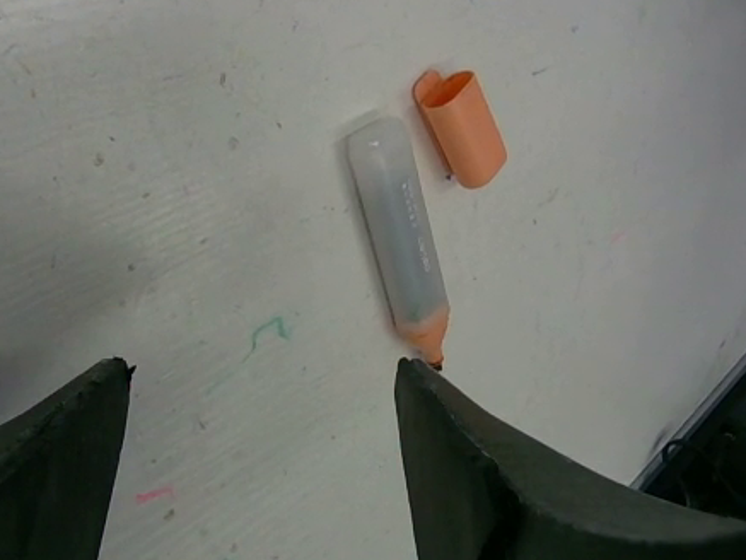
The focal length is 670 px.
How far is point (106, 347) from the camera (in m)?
0.185
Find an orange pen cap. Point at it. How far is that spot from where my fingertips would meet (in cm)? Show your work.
Where the fingertips would meet: at (270, 366), depth ≈ 14.8 cm
Orange pen cap: at (463, 128), depth ≈ 23.8 cm
Forward = object depth − fingertip depth = 23.8 − 14.8 = 9.0 cm
Right of the fingertips ≈ 6.4 cm
Down from the fingertips ≈ -7.0 cm
Distance = √(forward² + right² + down²) = √(9.0² + 6.4² + (-7.0)²) = 13.1 cm
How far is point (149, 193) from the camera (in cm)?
18.5
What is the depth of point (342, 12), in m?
0.217
